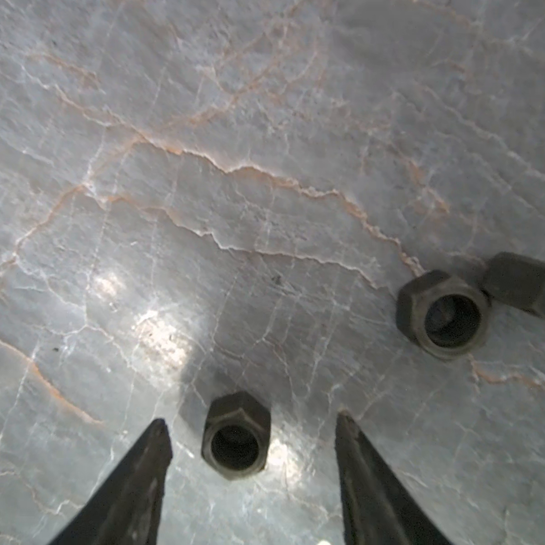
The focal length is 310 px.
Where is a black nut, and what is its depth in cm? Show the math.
Position in the image: (236, 438)
Endpoints: (203, 429), (269, 441)
Size in pixels = √((269 − 203)² + (441 − 429)²) = 67 px
True size ≈ 2.0 cm
Depth = focal length × true size ÷ size in pixels = 310 × 2.0 ÷ 67 = 9.3 cm
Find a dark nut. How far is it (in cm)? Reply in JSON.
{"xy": [530, 284], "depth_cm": 7.4}
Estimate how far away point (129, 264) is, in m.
0.101
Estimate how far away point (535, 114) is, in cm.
8.5
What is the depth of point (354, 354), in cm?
9.9
